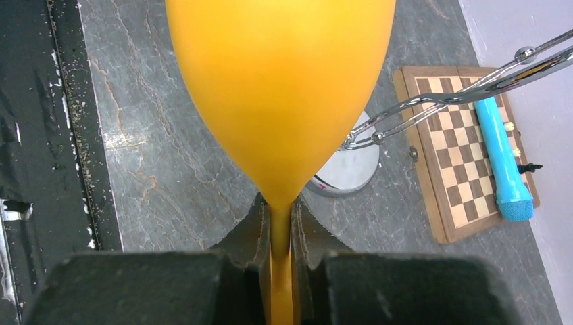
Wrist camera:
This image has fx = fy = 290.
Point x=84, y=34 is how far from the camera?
~0.303 m
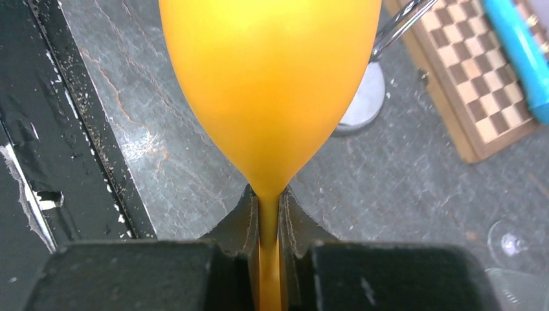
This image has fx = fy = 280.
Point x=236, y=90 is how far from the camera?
~0.086 m
